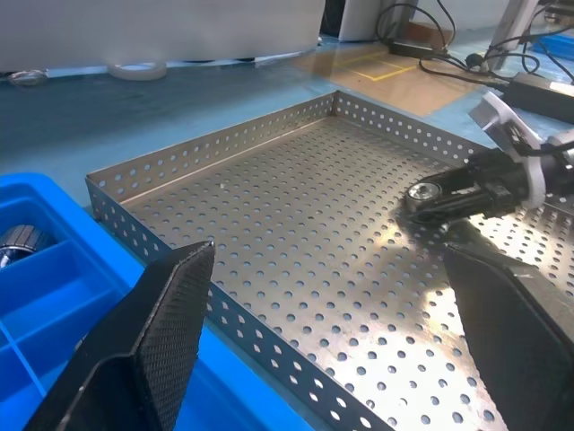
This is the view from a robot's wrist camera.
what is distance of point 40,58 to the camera 51.5 centimetres
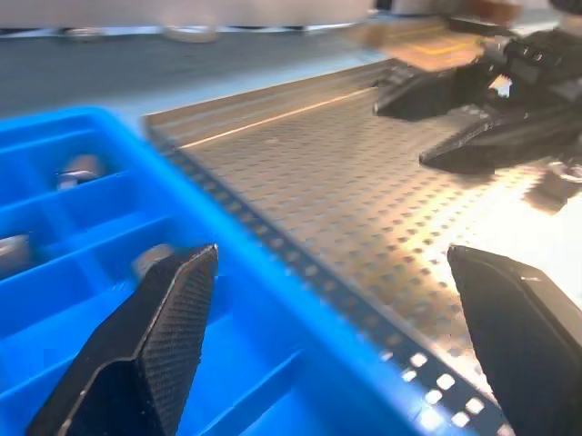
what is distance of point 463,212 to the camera 32.1 centimetres
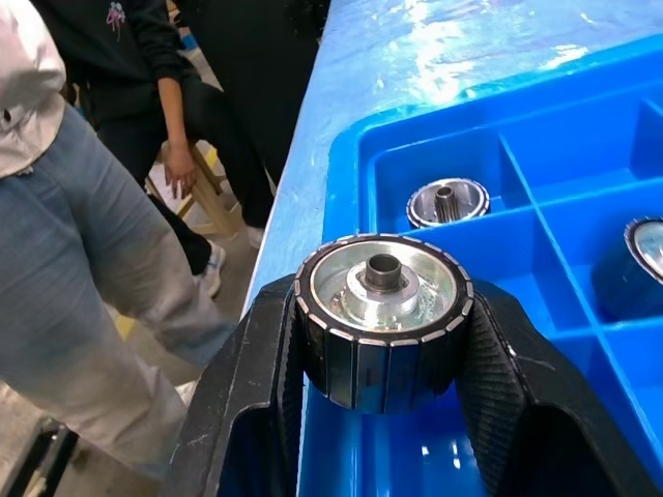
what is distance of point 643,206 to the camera 13.5 centimetres
